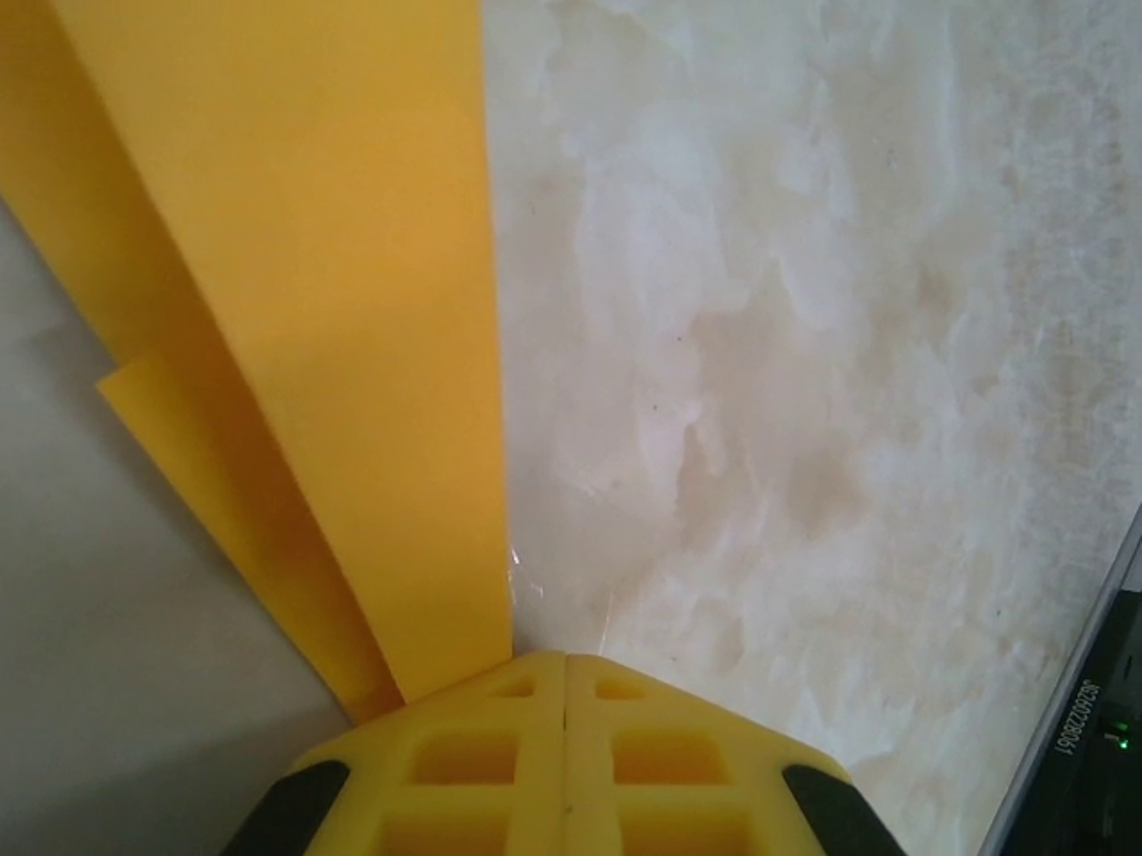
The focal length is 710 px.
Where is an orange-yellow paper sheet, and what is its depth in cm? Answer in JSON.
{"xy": [68, 182], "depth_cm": 5.4}
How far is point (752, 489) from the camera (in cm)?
12.6
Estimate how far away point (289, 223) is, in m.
0.060
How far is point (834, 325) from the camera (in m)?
0.142
